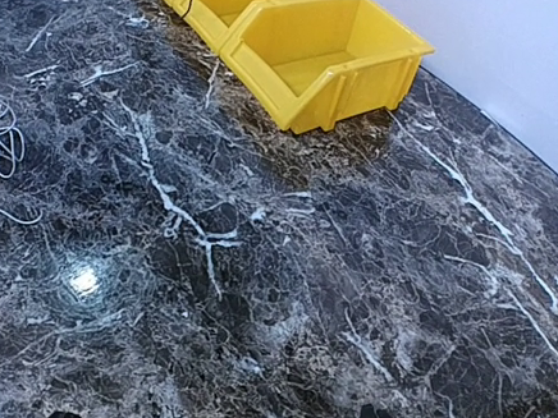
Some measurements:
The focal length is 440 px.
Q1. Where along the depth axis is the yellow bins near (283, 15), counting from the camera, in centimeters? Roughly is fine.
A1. 41

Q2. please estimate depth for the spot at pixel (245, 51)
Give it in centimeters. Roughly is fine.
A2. 40

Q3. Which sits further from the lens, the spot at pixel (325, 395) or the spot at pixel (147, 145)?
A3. spot at pixel (147, 145)

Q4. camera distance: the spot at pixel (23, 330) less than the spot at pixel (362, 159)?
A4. yes

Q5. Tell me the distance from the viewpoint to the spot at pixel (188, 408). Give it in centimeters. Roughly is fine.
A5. 25

